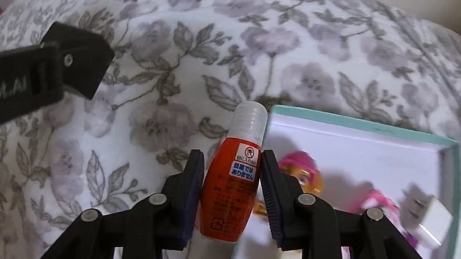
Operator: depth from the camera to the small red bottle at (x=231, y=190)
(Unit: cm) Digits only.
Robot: 10.1
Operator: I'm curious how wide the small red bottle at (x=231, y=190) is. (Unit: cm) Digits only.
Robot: 2.5
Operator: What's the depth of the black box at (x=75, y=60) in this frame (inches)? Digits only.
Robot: 3.7
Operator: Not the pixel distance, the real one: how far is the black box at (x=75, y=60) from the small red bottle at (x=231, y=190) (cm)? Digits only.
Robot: 9.9
